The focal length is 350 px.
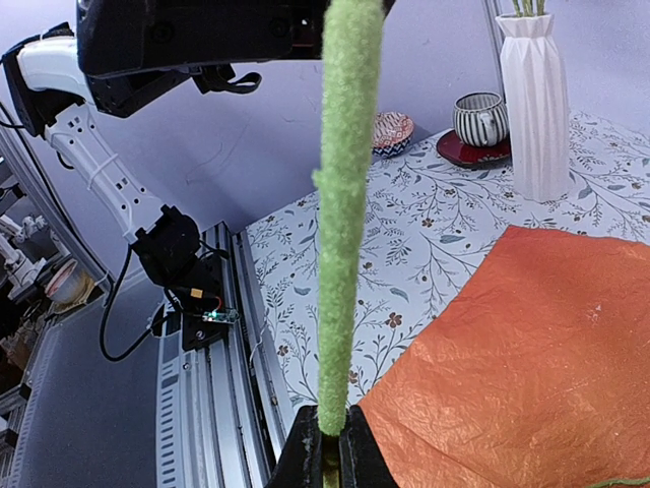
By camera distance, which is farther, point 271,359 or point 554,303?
point 271,359

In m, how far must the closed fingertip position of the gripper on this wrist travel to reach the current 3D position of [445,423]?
0.204

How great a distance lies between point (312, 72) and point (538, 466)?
2.134 feet

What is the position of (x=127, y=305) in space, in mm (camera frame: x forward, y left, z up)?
(573, 377, -119)

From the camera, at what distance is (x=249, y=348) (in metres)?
0.396

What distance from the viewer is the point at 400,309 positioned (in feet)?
1.195

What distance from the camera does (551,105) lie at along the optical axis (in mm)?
313

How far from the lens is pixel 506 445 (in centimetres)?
21.1

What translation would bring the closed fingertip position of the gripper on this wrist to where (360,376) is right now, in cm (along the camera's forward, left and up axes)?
(22.3, -3.1, -7.7)

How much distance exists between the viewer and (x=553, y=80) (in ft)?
0.975

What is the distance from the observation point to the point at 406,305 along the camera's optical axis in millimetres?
364

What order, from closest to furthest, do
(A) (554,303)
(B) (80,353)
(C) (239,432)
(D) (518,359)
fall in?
1. (D) (518,359)
2. (A) (554,303)
3. (C) (239,432)
4. (B) (80,353)

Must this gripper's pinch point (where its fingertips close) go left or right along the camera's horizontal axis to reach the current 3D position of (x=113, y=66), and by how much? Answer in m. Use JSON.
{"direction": "left", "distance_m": 0.058}

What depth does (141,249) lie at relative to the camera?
0.395 metres

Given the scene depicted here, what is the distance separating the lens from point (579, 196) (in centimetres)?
37.9

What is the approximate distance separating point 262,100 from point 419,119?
1.120 ft

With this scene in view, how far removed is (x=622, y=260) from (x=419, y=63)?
55.4cm

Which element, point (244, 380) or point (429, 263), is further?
point (429, 263)

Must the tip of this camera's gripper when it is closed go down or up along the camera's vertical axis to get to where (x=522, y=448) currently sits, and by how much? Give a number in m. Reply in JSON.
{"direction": "down", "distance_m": 0.106}

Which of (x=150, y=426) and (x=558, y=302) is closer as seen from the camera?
(x=558, y=302)

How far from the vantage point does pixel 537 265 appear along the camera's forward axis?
321 millimetres

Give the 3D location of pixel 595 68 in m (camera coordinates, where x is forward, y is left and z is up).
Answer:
(0.449, -0.500, 0.322)

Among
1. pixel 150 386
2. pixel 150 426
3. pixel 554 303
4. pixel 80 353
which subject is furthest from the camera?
pixel 80 353

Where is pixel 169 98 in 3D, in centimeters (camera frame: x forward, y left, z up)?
(53.1, 27.8, 25.4)

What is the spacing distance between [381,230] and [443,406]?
10.77 inches

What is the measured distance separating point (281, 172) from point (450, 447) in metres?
0.564

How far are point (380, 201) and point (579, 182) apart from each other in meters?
0.311
